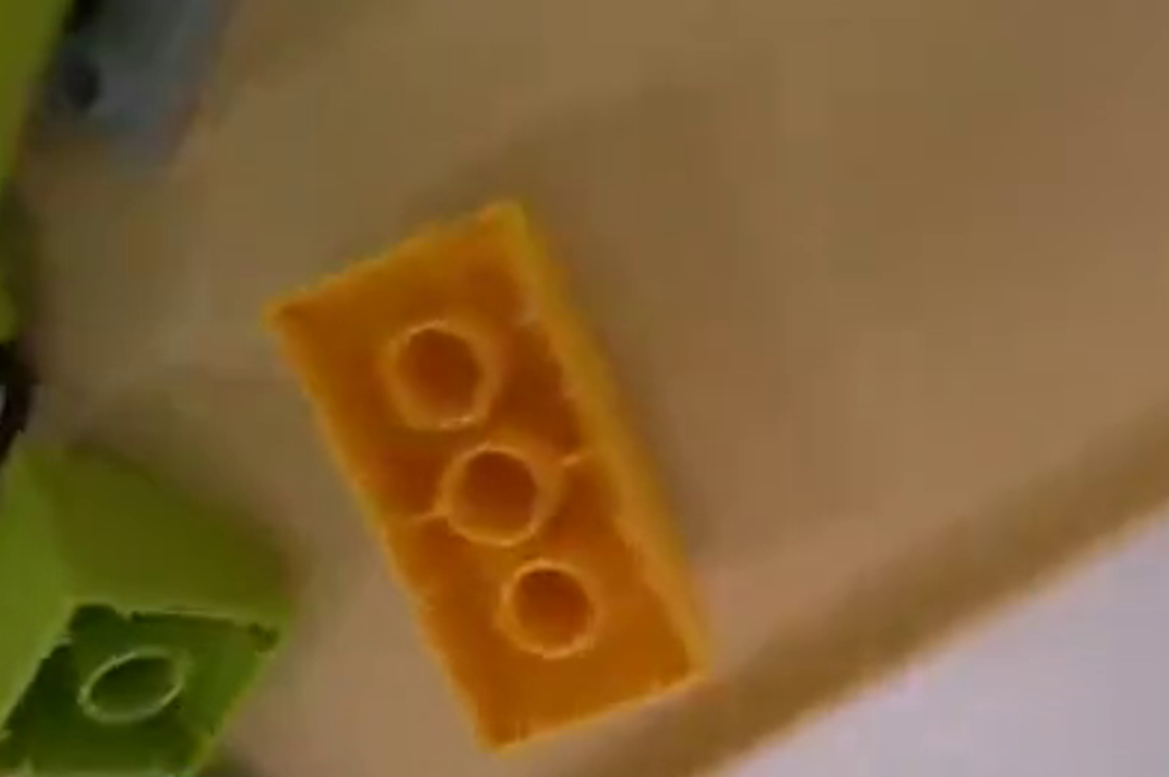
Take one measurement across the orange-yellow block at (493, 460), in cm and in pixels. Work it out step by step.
Real size ≈ 6.1 cm
Edge pixels: (395, 253), (613, 711)
Size in the image = √((613 − 395)² + (711 − 253)²) = 507 px
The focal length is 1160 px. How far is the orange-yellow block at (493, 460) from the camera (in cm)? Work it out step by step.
Distance from the camera = focal length × real size / size in the image = 1160 × 6.1 / 507 = 14.0 cm
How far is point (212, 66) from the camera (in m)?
0.145
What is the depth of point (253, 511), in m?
0.161
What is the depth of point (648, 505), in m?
0.145
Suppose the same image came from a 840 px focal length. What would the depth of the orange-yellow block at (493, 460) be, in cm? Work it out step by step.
Distance from the camera = focal length × real size / size in the image = 840 × 6.1 / 507 = 10.1 cm
